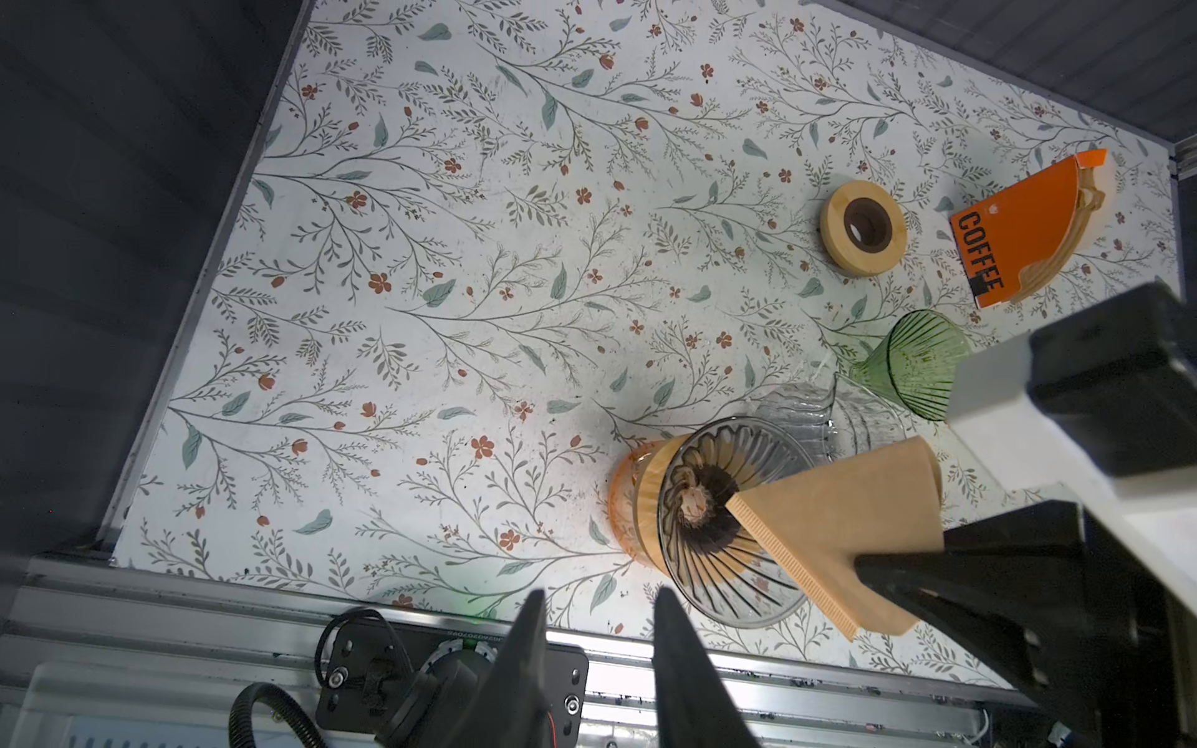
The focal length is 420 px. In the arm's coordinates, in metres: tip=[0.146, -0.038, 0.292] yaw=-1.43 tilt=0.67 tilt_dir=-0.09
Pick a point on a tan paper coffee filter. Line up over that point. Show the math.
Tan paper coffee filter: at (854, 507)
Spot straight below the gripper: (536, 498)
Offset right in the image ≈ 0.139 m
Offset up in the image ≈ 0.010 m (measured parallel to the ground, though from here the point appears below the landing spot)
Image right, in the arm's axes = (cos(yaw), sin(yaw)) = (cos(-1.43), sin(-1.43)) = (0.140, -0.990)
Image up, in the arm's axes = (-sin(yaw), cos(yaw)) = (0.990, 0.140)
Move = offset right × image right + offset up × image up = 0.139 × (0.140, -0.990) + 0.010 × (0.990, 0.140) = (0.029, -0.136) m
Goal = tip + move = (0.146, -0.038) + (0.029, -0.136) = (0.175, -0.174) m
Length of the move = √(0.029² + (-0.136)²) = 0.139 m
Already lined up (within 0.02 m)? 0.139 ≥ 0.02, so no
